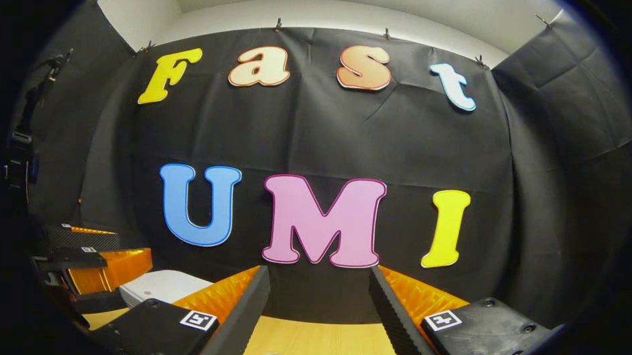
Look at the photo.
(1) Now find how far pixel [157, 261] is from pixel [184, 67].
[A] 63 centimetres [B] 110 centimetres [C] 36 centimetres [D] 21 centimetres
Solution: B
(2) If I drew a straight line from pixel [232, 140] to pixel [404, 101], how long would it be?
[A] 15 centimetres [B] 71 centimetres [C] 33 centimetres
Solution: B
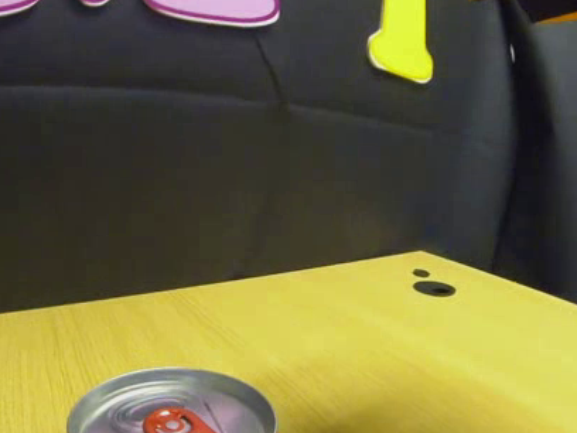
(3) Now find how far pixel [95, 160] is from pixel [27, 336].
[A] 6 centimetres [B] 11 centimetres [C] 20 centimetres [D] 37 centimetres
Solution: C
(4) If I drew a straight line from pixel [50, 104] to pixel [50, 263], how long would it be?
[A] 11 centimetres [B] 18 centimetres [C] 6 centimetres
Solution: B
